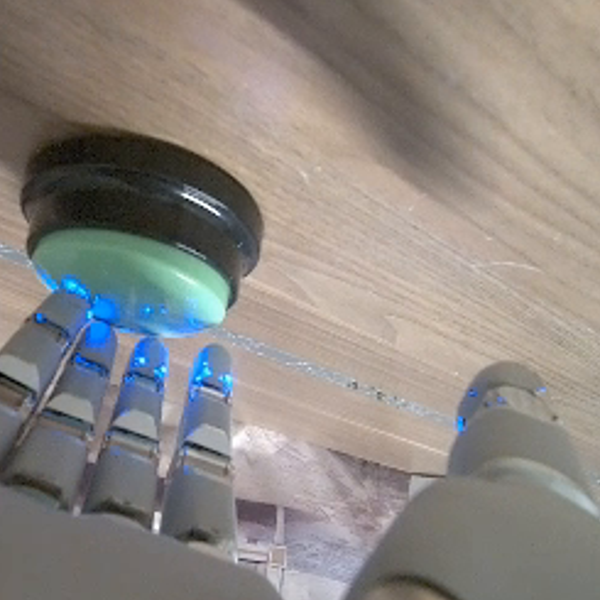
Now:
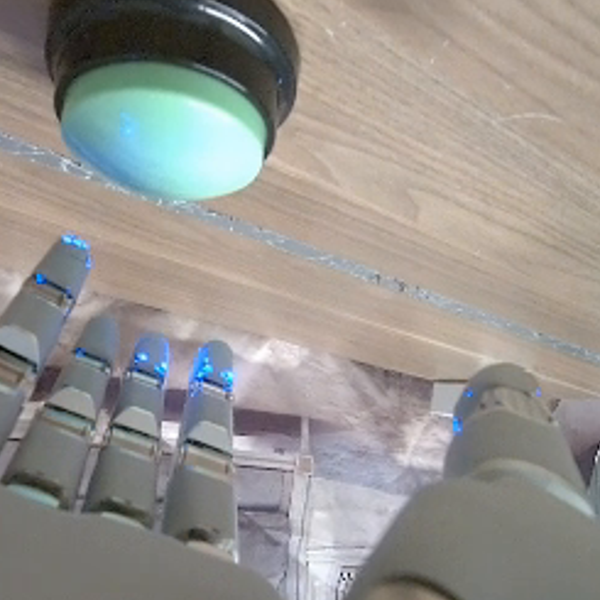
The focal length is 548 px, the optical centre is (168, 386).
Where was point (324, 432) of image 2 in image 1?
[299, 522]
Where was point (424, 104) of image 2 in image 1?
[402, 245]
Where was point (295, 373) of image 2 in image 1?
[271, 459]
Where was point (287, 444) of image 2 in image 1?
[261, 534]
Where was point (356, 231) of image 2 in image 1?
[332, 345]
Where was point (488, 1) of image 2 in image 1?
[469, 162]
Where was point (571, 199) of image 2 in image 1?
[551, 338]
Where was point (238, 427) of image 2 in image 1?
hidden
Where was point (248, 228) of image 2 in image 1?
[222, 333]
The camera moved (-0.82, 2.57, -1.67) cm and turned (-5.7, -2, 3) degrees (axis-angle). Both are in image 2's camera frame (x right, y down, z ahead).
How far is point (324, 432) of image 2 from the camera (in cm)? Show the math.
Match in image 1: (299, 522)
Lens distortion: small, but non-square pixels can throw off triangulation
Depth ≈ 74.8 cm
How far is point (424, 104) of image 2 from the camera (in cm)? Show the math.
Match in image 1: (402, 245)
Lens distortion: small, but non-square pixels can throw off triangulation
Depth ≈ 19.4 cm
